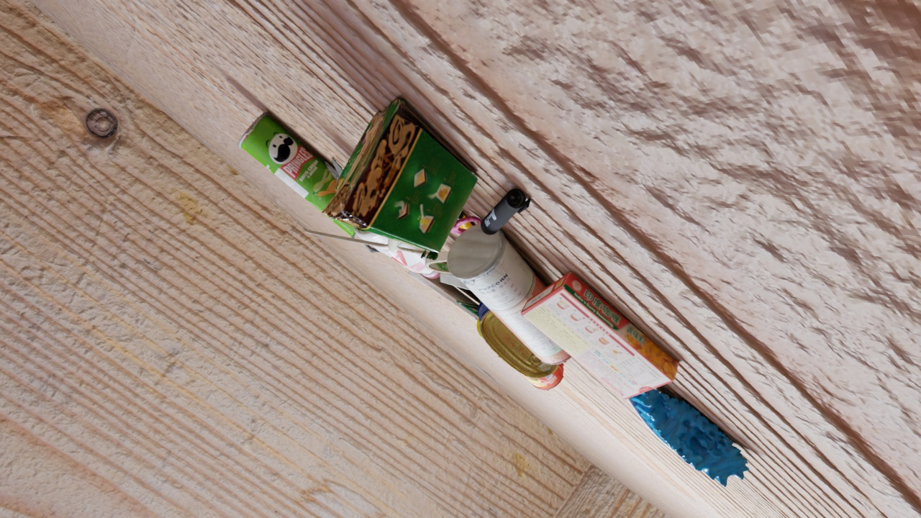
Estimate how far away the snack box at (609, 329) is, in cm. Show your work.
Edge pixels: (542, 291), (657, 388)
Physical size across the line of sight ~ 16.0 cm
Apparent size = sqrt((657 - 542)**2 + (388 - 291)**2) = 150 px
Focal length ~ 660 px
Depth = focal length * physical size / apparent size = 660 * 16.0 / 150 = 70.4 cm
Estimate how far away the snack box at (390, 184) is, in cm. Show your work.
Edge pixels: (401, 98), (335, 219)
Physical size across the line of sight ~ 12.9 cm
Apparent size = sqrt((401 - 335)**2 + (219 - 98)**2) = 138 px
Depth = focal length * physical size / apparent size = 660 * 12.9 / 138 = 61.7 cm
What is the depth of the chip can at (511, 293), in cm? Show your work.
Edge pixels: (452, 244), (569, 359)
Physical size across the line of sight ~ 19.2 cm
Apparent size = sqrt((569 - 452)**2 + (359 - 244)**2) = 164 px
Depth = focal length * physical size / apparent size = 660 * 19.2 / 164 = 77.3 cm
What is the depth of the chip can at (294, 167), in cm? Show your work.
Edge pixels: (250, 125), (334, 194)
Physical size across the line of sight ~ 17.7 cm
Apparent size = sqrt((334 - 250)**2 + (194 - 125)**2) = 109 px
Depth = focal length * physical size / apparent size = 660 * 17.7 / 109 = 107.2 cm
